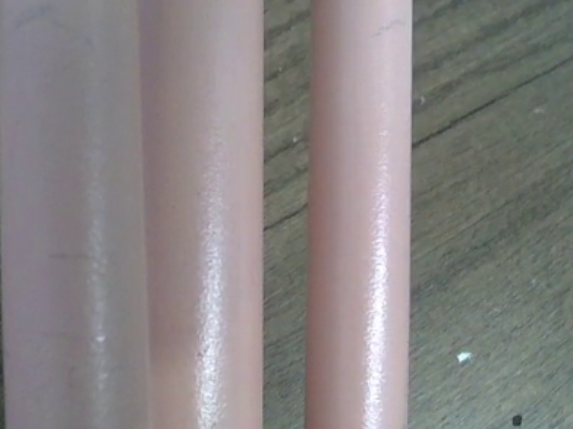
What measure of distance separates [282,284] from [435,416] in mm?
59

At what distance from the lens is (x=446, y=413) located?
16.7 cm

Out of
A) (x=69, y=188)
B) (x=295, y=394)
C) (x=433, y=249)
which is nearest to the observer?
(x=69, y=188)

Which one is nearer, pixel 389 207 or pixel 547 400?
pixel 389 207

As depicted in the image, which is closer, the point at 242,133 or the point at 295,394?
the point at 242,133

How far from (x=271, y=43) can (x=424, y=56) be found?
0.053 metres

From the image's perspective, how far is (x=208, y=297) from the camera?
0.205 ft

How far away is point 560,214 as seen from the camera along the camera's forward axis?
0.195 meters

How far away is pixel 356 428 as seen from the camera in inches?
2.57

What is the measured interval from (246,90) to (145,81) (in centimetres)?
1.2

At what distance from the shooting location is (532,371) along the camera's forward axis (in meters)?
0.175

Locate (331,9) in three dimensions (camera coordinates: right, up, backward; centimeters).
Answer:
(0.5, 2.4, -7.1)

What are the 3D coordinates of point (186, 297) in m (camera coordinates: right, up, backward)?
(-0.011, -0.009, -0.062)

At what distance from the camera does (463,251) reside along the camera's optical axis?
0.607 feet

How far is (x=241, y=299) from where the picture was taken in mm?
65

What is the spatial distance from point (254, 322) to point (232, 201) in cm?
1.5

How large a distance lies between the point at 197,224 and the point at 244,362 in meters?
0.017

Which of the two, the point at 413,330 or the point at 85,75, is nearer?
the point at 85,75

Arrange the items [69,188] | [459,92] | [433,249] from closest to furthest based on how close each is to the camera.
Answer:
[69,188]
[433,249]
[459,92]

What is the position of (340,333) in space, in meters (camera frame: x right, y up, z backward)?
(0.006, -0.014, -0.066)

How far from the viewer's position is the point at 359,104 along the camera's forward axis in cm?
6.8

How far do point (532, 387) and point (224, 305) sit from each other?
0.467ft

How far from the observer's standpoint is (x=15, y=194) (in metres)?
0.051
